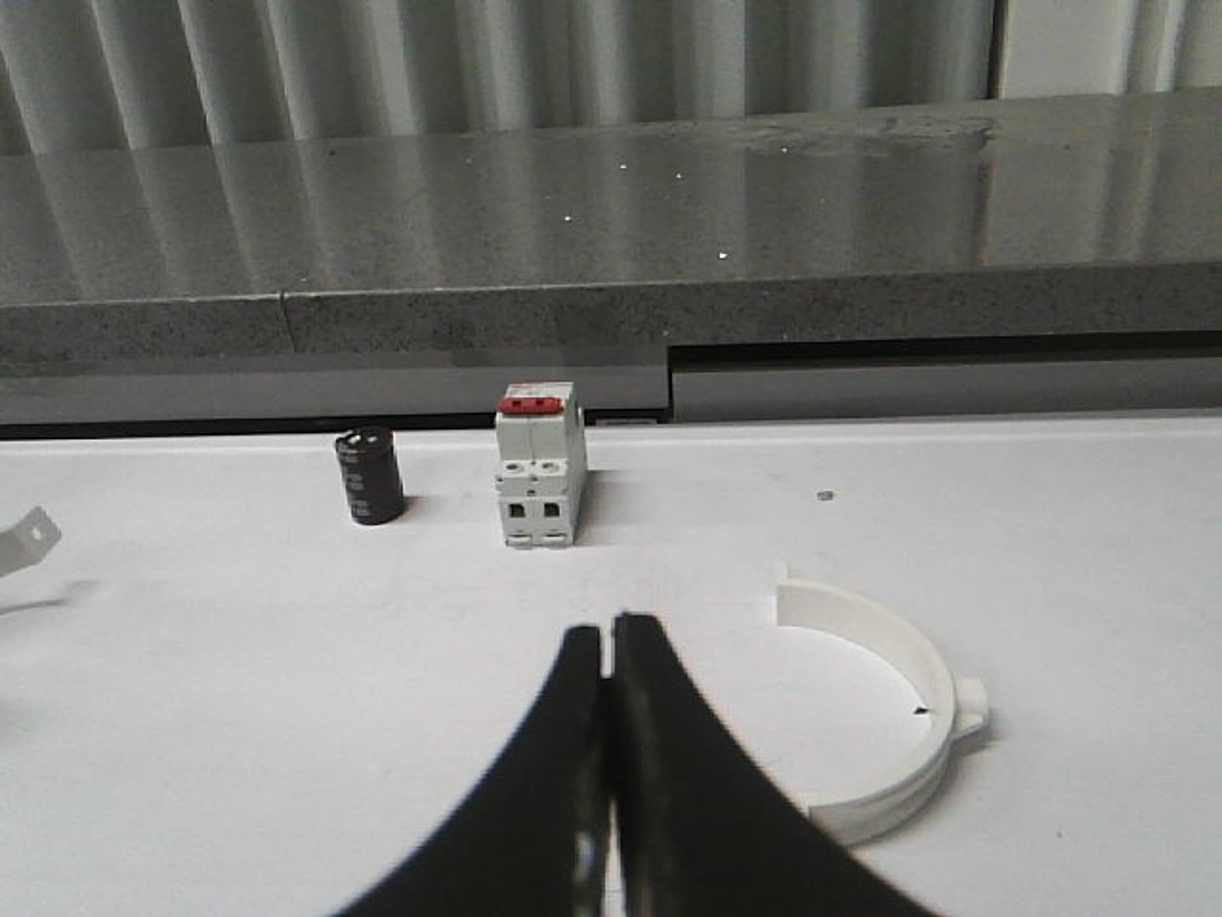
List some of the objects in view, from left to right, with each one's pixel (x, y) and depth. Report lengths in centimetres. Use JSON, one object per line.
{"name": "black cylinder", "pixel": [373, 486], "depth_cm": 49.8}
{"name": "white plastic ring", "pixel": [957, 707], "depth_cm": 35.3}

